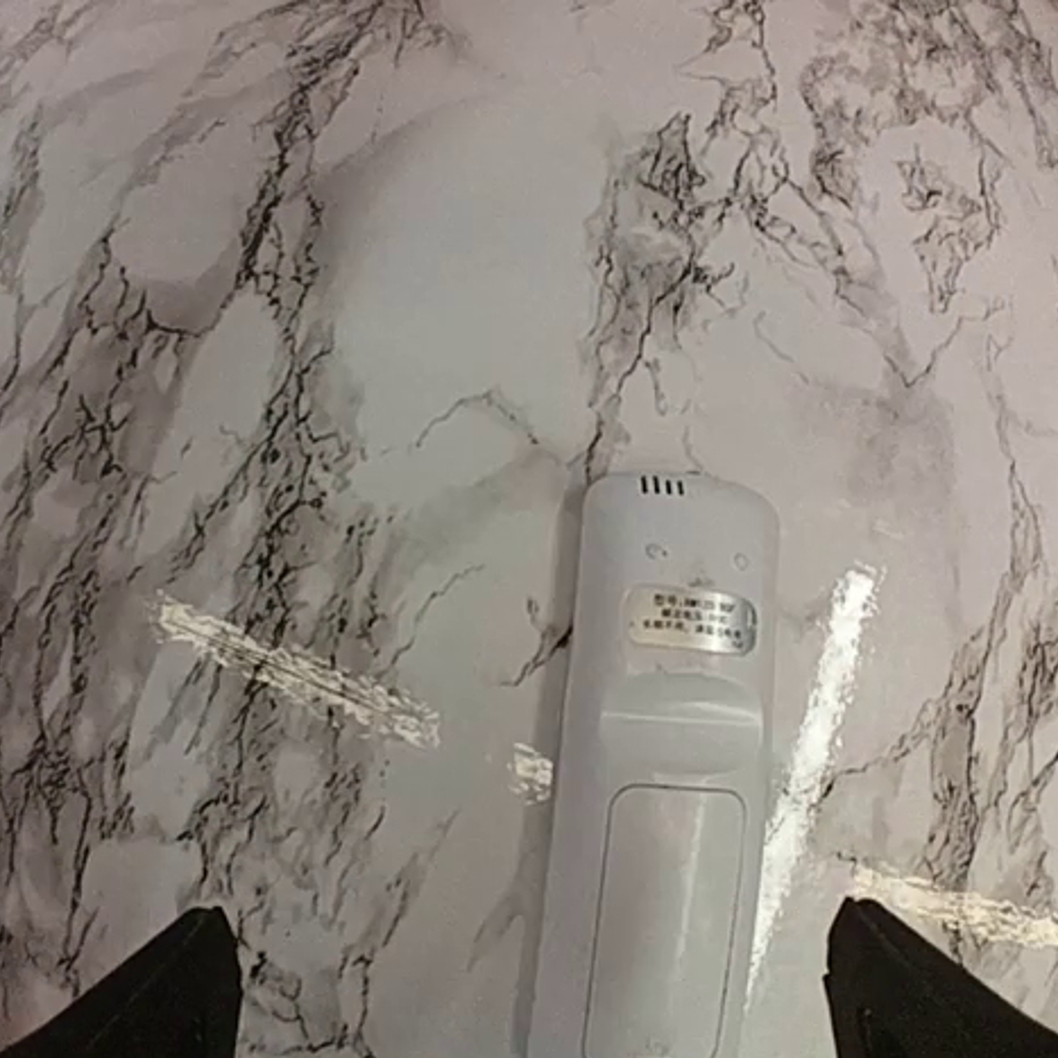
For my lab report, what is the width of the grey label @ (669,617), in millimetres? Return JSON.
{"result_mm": 12}
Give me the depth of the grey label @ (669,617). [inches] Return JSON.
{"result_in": 5.9}
